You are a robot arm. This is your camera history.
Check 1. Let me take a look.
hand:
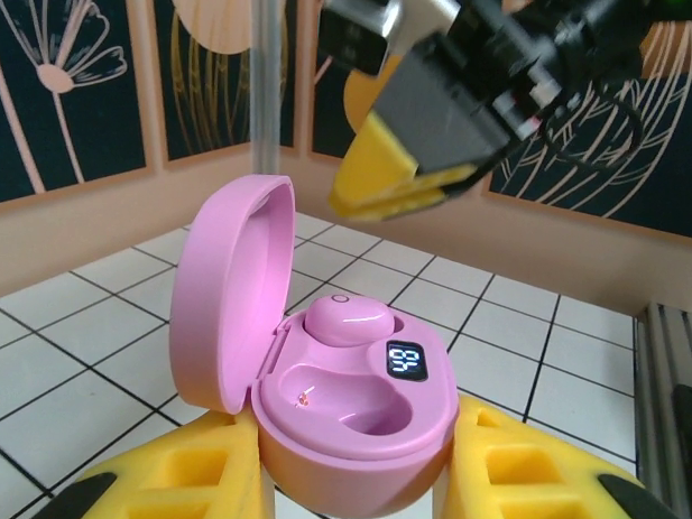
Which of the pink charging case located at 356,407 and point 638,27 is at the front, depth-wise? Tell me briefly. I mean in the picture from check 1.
That would be the pink charging case located at 356,407.
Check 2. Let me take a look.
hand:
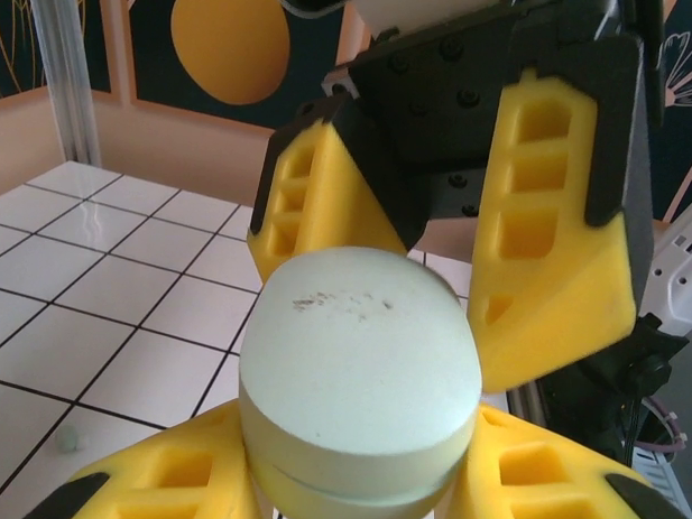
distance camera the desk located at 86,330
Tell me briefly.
Estimated at 446 mm.
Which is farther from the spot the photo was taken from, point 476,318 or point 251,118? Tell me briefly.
Point 251,118 is the more distant one.
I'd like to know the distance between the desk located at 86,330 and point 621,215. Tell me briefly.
My estimate is 491 mm.
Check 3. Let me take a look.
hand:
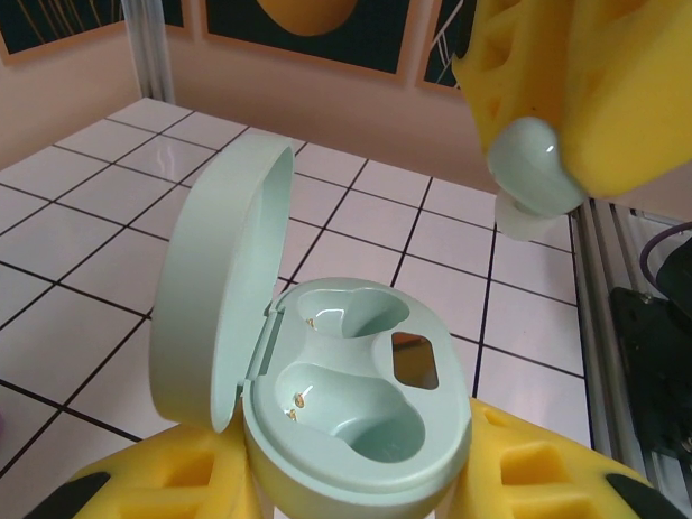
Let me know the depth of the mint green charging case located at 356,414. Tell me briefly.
Roughly 77 mm.
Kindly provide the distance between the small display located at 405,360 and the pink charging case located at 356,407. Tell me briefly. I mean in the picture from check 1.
Roughly 15 mm.
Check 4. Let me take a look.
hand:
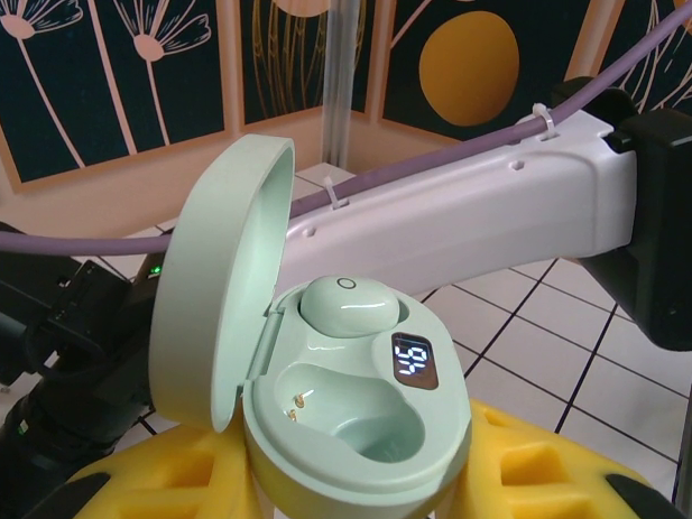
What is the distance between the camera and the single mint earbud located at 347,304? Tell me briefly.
The single mint earbud located at 347,304 sits about 90 mm away.
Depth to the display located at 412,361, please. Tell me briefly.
I'd estimate 85 mm.
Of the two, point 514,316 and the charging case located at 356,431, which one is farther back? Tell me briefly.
Point 514,316 lies farther out.
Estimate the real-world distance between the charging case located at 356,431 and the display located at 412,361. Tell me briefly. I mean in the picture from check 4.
Best guess: 17 mm.
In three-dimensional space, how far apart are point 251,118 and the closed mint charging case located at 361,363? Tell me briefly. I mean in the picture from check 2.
roughly 685 mm
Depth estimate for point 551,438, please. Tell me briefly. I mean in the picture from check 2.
It's 71 mm away.
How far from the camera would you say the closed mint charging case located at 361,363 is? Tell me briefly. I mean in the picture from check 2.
Its depth is about 67 mm.
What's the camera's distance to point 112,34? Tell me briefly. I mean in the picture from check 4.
Maybe 541 mm.
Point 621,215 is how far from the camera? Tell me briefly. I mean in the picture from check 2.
I'd say 76 mm.
